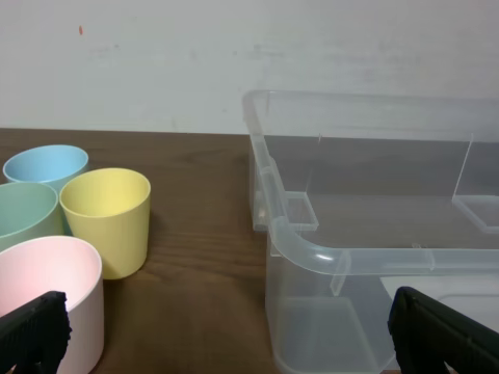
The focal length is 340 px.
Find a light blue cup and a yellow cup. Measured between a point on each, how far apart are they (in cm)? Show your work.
Light blue cup: at (50, 164), depth: about 35.9 cm
Yellow cup: at (106, 196), depth: about 33.2 cm
Offset in the image plane: about 7.8 cm
Depth offset = 35.9 - 33.2 = 2.7 cm
Total distance = sqrt(offset in the image plane^2 + depth offset^2) = sqrt(7.8^2 + 2.7^2) = 8.3 cm
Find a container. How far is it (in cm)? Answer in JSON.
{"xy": [401, 187], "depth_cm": 45.0}
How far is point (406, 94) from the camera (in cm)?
56.2
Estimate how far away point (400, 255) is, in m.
0.158
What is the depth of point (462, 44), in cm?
51.9
